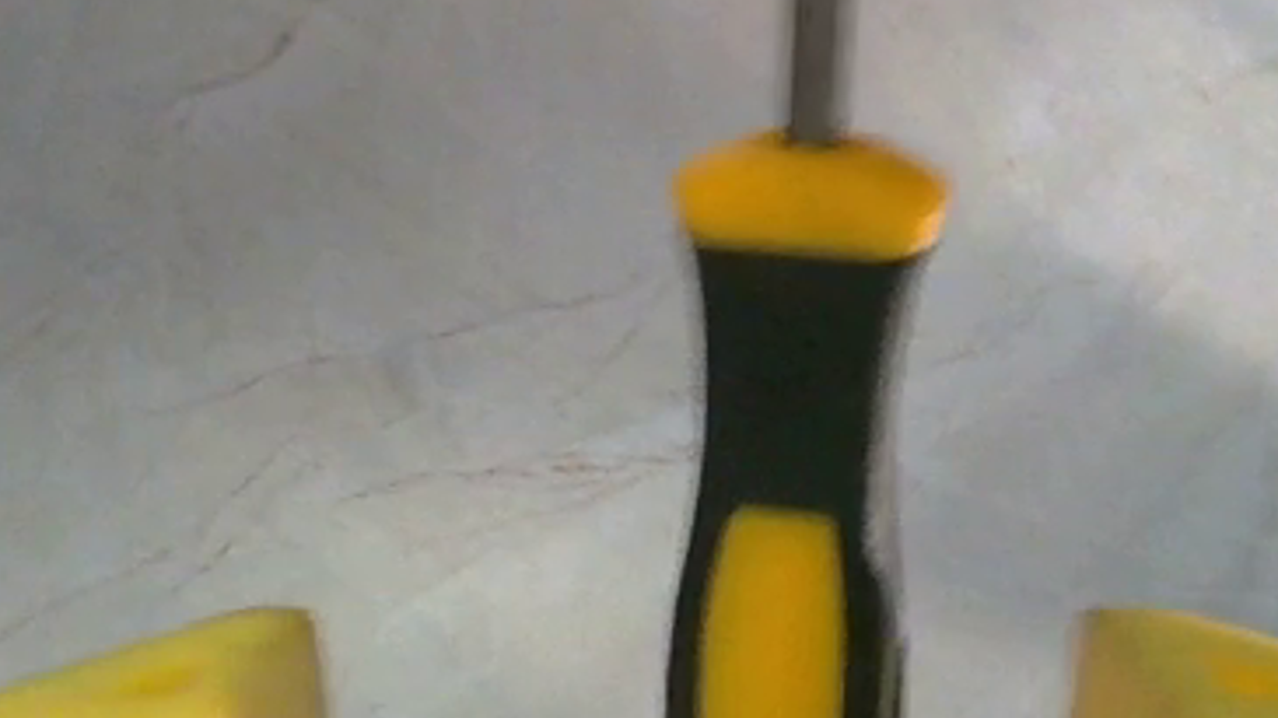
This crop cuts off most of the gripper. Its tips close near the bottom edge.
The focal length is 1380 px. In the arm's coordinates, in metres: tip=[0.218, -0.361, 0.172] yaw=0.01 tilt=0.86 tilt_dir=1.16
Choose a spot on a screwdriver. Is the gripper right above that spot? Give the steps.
Screwdriver: at (814, 222)
Where the gripper would land: (699, 686)
Error right in the image ~ -0.003 m
Error up in the image ~ 0.027 m
Image right, in the arm's axes = (cos(yaw), sin(yaw)) = (cos(0.01), sin(0.01)) = (1.000, 0.010)
Image up, in the arm's axes = (-sin(yaw), cos(yaw)) = (-0.010, 1.000)
Move = error right * image right + error up * image up = -0.003 * (1.000, 0.010) + 0.027 * (-0.010, 1.000) = (-0.003, 0.027) m
New position = tip + move = (0.218, -0.361) + (-0.003, 0.027) = (0.215, -0.334) m
Distance to move = sqrt((-0.003)**2 + 0.027**2) = 0.027 m
Lined up (within 0.02 m)? 0.027 >= 0.02, so no
